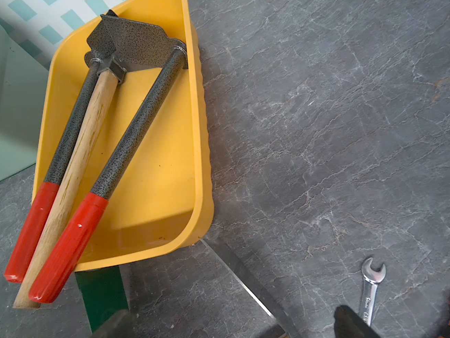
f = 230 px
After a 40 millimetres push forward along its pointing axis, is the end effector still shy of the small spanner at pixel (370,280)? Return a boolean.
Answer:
true
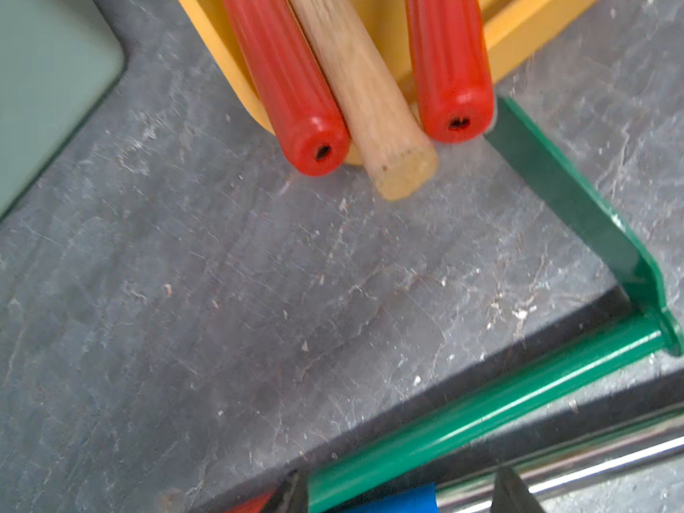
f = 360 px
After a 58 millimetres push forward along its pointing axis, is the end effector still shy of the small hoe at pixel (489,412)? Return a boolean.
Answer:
true
